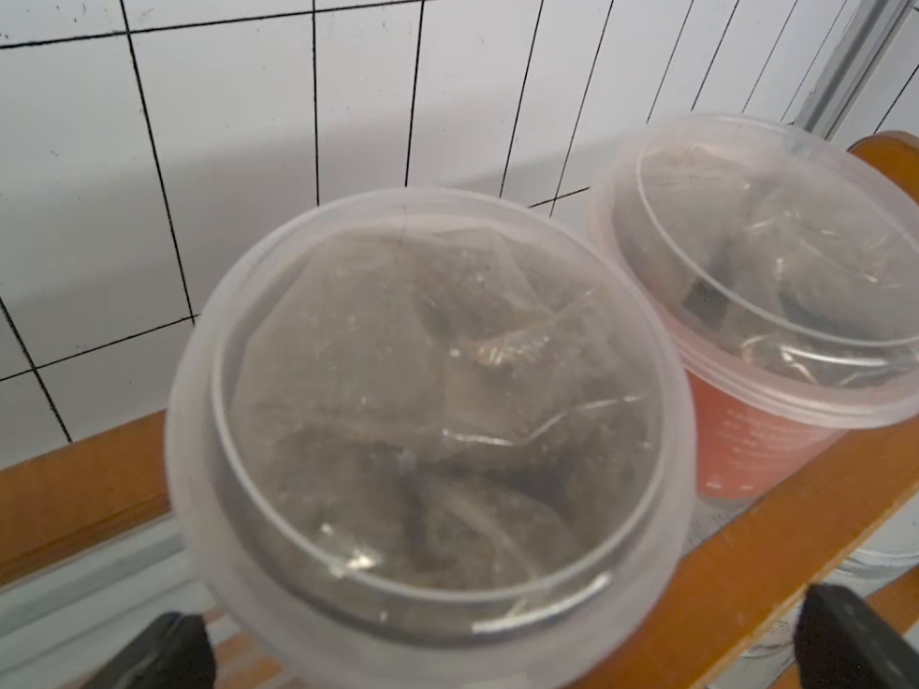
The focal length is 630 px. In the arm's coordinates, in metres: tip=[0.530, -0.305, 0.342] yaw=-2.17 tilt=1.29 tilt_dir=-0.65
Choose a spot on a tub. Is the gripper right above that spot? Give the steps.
Tub: pixel (428, 449)
Spot straight below the gripper: (458, 629)
Gap right in the image ≈ -0.009 m
Gap up in the image ≈ 0.013 m
Image right, in the arm's axes = (cos(yaw), sin(yaw)) = (cos(-2.17), sin(-2.17)) = (-0.564, -0.826)
Image up, in the arm's axes = (-sin(yaw), cos(yaw)) = (0.826, -0.564)
Move = gap right × image right + gap up × image up = -0.009 × (-0.564, -0.826) + 0.013 × (0.826, -0.564) = (0.016, 0.000) m
New position = tip + move = (0.530, -0.305) + (0.016, 0.000) = (0.546, -0.305) m
Length of the move = √(0.016² + 0.000²) = 0.016 m
Lined up (within 0.02 m)? 0.016 < 0.02, so yes
